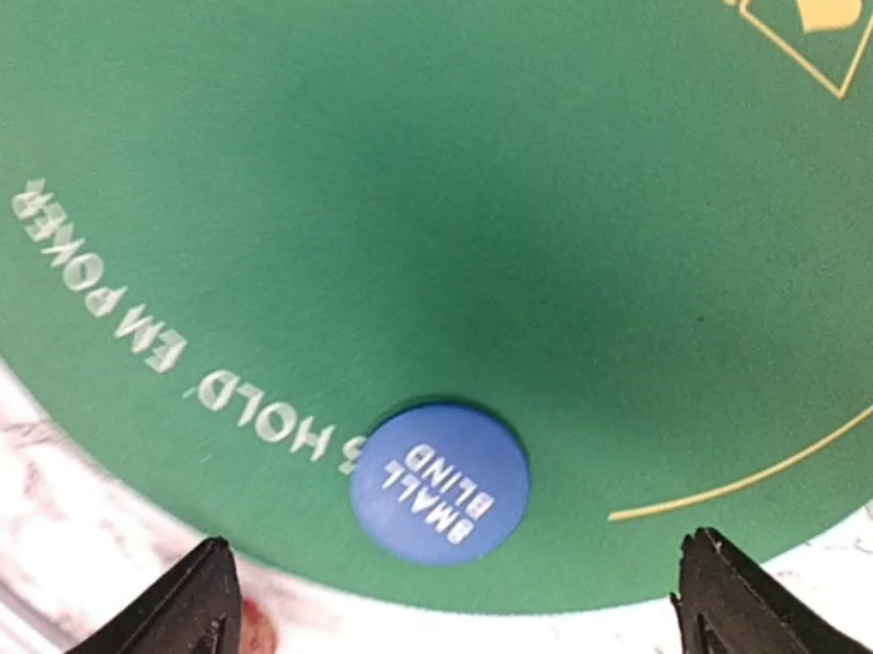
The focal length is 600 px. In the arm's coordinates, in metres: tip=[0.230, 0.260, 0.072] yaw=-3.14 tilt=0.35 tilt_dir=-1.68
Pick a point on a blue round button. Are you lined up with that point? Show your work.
Blue round button: at (437, 485)
Where the gripper would land: (450, 447)
Offset right in the picture ≈ -0.004 m
Offset up in the picture ≈ -0.012 m
Picture right, in the arm's axes = (cos(yaw), sin(yaw)) = (cos(-3.14), sin(-3.14)) = (-1.000, -0.002)
Picture up, in the arm's axes = (-sin(yaw), cos(yaw)) = (0.002, -1.000)
Move = offset right · picture right + offset up · picture up = -0.004 · (-1.000, -0.002) + (-0.012) · (0.002, -1.000) = (0.004, 0.012) m
New position = tip + move = (0.230, 0.260) + (0.004, 0.012) = (0.234, 0.272) m
Length of the move = √(0.004² + 0.012²) = 0.013 m
Lined up (within 0.02 m)? 0.013 < 0.02, so yes
